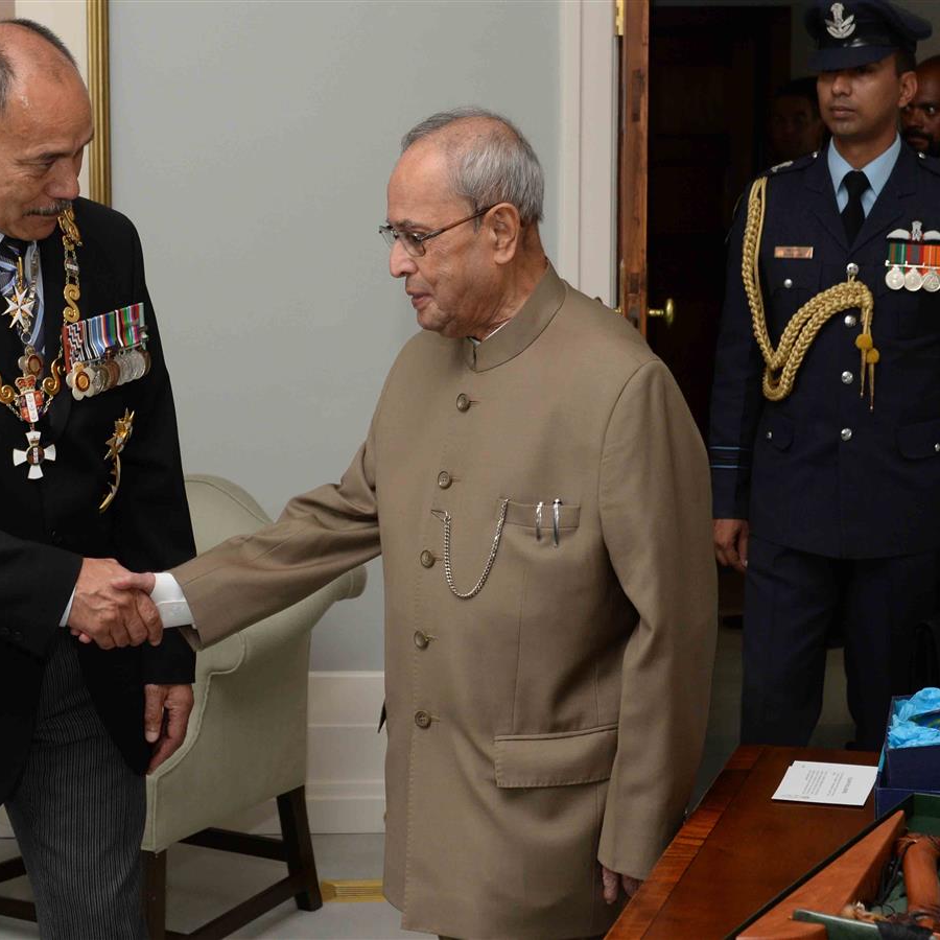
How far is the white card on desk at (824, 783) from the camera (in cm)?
198.9
